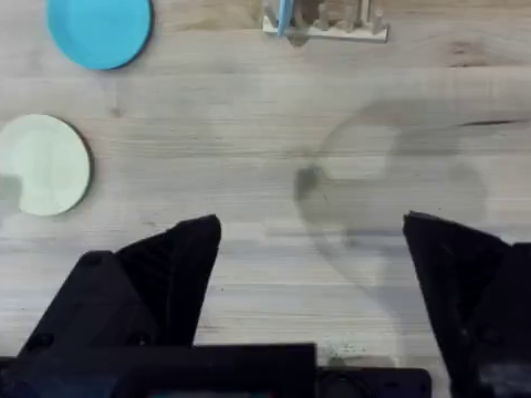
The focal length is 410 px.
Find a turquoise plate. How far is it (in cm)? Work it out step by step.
Pixel: (101, 28)
Endpoints: (52, 34), (148, 34)
Apparent size = 148 - 52 = 96 px
Real size ≈ 10.8 cm
Distance from the camera = focal length * real size / apparent size = 410 * 10.8 / 96 = 46.1 cm
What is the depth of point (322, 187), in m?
0.445
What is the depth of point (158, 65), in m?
0.442
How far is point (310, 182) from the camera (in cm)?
44.6
